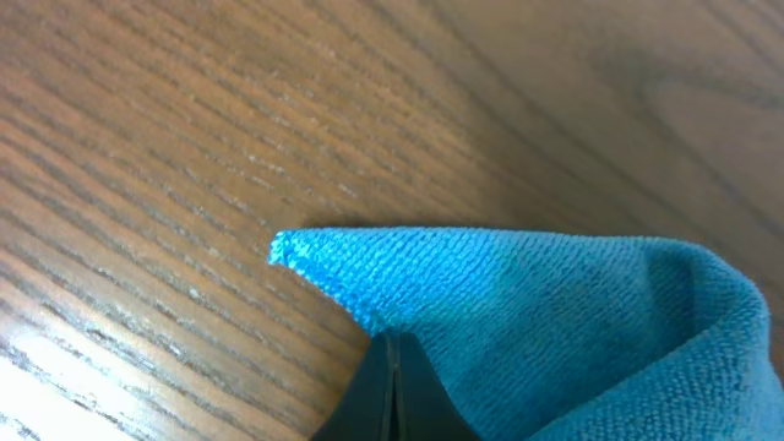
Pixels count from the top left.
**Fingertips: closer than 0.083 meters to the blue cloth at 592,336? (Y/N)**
Y

